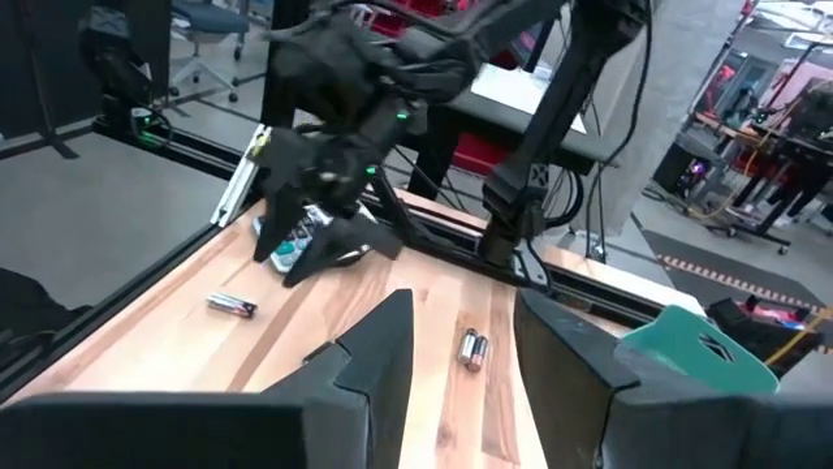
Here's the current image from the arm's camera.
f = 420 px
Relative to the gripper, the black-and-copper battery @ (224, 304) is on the left.
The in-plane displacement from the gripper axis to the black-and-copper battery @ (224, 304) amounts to 21.6 cm left and 16.3 cm down.
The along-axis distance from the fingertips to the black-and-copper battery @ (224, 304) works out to 28.6 cm.
